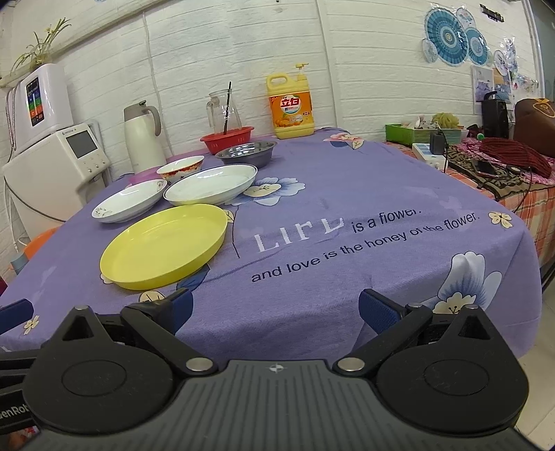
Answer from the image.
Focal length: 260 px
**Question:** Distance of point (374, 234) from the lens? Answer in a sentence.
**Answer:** Point (374, 234) is at a depth of 265mm.

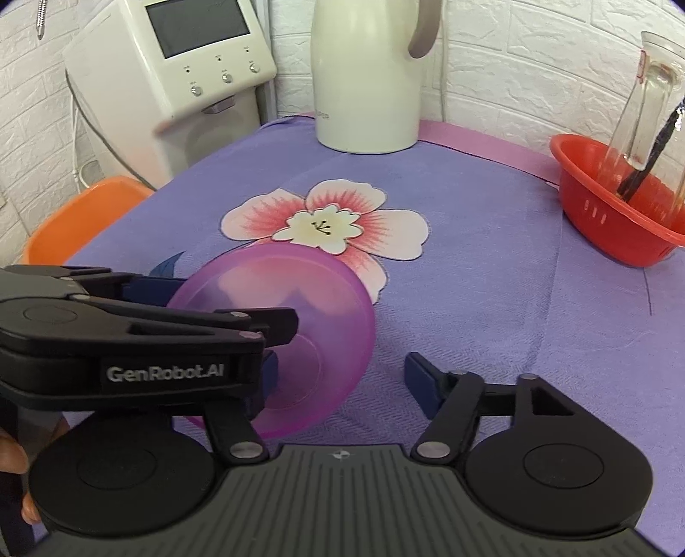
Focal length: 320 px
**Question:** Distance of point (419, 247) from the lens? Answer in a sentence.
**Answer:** Point (419, 247) is at a depth of 223mm.

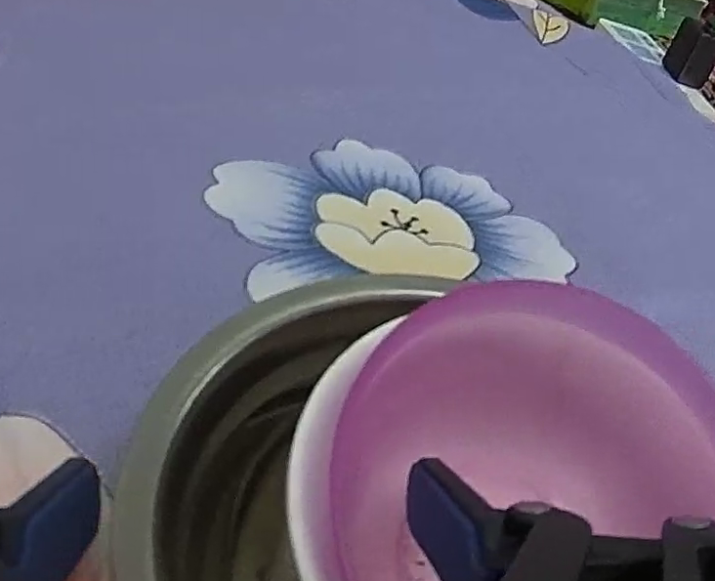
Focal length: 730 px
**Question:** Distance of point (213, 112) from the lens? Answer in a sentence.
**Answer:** Point (213, 112) is at a depth of 308mm.

